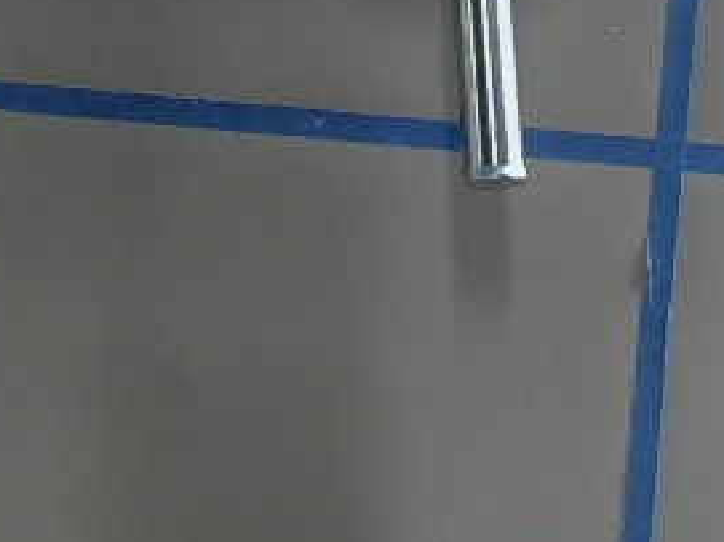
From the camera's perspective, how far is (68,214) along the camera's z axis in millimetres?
427

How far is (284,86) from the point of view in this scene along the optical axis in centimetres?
42.0

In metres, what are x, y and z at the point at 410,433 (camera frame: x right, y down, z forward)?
(0.016, 0.054, 0.417)

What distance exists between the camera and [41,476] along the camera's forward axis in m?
0.428

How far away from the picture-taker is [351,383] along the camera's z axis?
41.9 cm

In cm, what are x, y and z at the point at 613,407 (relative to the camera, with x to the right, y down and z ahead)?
(8.4, 4.5, 41.1)

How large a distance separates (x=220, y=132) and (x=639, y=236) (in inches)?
5.76

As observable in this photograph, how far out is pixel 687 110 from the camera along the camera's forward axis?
40.8 centimetres

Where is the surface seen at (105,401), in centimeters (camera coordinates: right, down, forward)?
(-8.6, 4.4, 42.6)

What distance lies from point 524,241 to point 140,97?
0.140 meters

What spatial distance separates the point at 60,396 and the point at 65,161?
0.080 meters

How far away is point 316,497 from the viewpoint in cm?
42.0

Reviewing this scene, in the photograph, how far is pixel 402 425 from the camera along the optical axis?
16.42 inches

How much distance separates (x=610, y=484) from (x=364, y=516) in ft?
0.270

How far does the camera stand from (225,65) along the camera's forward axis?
42.2cm

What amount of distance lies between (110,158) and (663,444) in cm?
21.0

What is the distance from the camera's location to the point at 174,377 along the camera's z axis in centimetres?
42.4

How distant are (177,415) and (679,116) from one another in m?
0.197
